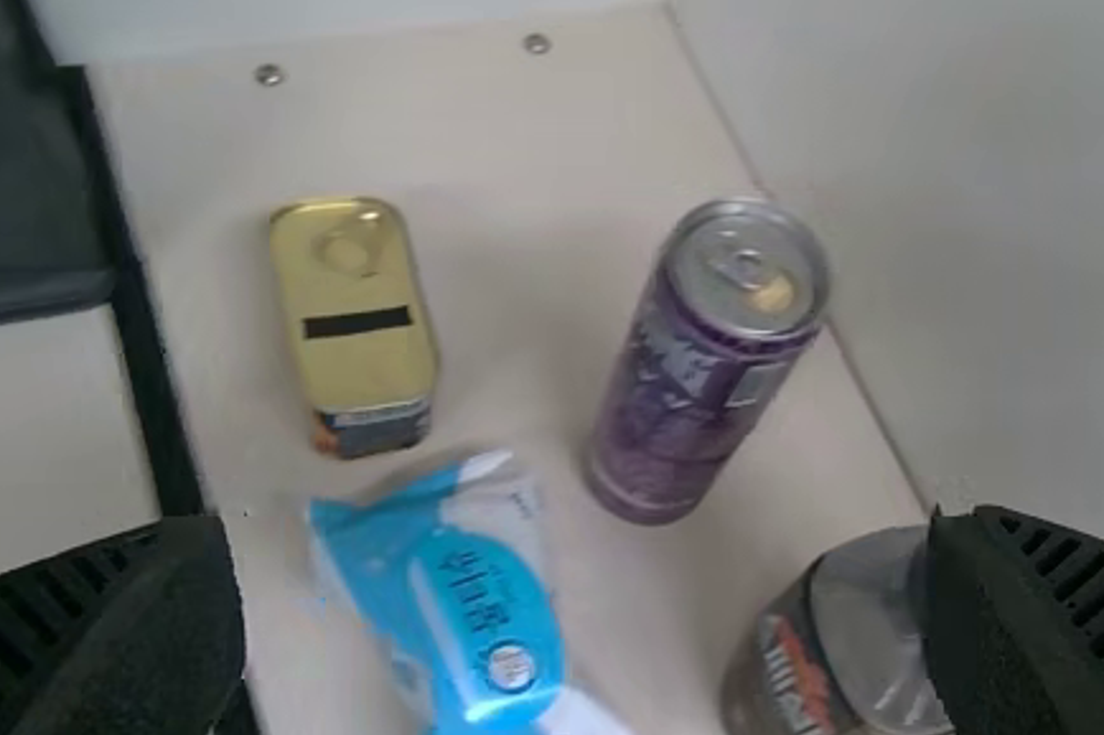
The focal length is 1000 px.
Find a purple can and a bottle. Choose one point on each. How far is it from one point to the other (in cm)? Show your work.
Purple can: pixel (733, 303), depth ≈ 30.9 cm
Bottle: pixel (830, 690), depth ≈ 31.1 cm
Gap in the image plane ≈ 12.4 cm
Depth gap = 31.1 - 30.9 = 0.2 cm
Straight-line distance = sqrt(gap in the image plane^2 + depth gap^2) = sqrt(12.4^2 + 0.2^2) = 12.4 cm
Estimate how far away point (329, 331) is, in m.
0.39
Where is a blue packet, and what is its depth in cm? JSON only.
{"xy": [438, 563], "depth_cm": 35.1}
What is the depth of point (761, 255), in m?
0.32
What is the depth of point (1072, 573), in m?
0.10
